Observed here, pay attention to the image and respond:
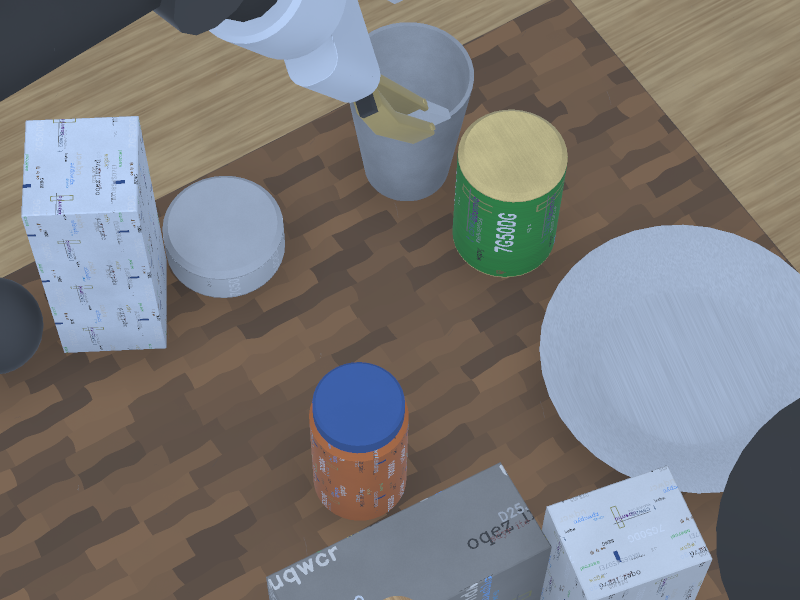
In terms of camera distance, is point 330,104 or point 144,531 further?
point 330,104

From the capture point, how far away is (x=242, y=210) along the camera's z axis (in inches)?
51.98

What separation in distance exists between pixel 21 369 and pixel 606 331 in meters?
0.408

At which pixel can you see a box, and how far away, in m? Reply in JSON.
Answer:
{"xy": [95, 232], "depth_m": 1.165}

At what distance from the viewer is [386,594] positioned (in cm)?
111.3

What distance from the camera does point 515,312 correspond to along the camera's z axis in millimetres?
1323

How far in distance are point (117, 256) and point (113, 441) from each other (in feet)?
0.485

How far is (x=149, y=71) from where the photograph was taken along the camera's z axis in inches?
86.54

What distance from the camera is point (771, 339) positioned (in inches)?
51.51

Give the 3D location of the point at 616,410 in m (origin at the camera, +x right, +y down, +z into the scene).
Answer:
(0.148, 0.076, 1.281)

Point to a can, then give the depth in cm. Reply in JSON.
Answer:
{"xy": [224, 236], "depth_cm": 131.0}

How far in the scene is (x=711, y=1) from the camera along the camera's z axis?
88.89 inches

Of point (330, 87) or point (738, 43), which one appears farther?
point (738, 43)

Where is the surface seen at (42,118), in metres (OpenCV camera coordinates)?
(-0.413, -0.210, 2.164)

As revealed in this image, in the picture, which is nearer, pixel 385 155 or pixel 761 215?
pixel 385 155

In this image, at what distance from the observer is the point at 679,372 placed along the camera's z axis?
4.256 feet

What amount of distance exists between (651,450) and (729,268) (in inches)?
6.05

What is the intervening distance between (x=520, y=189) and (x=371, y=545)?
268 millimetres

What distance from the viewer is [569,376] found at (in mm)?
1283
